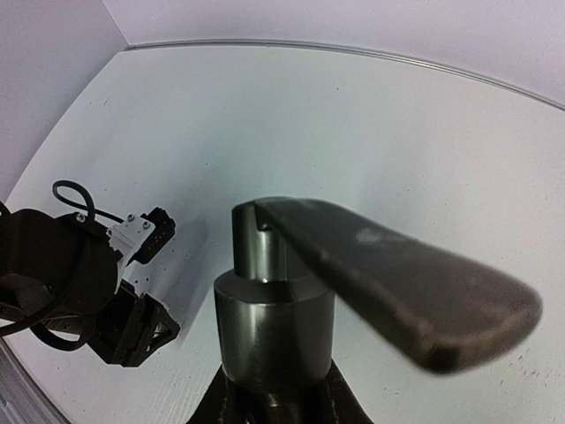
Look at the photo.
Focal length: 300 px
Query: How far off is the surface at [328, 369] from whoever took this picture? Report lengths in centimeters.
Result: Roughly 7.8 centimeters.
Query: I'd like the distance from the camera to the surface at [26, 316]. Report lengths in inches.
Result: Roughly 5.4 inches.
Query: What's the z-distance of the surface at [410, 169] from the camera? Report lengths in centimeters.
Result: Roughly 34.7 centimeters.
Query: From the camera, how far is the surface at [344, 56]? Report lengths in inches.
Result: Roughly 18.4 inches.
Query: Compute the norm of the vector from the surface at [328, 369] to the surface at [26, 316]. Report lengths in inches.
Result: Roughly 7.2 inches.
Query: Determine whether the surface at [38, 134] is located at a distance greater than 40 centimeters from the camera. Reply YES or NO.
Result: YES.
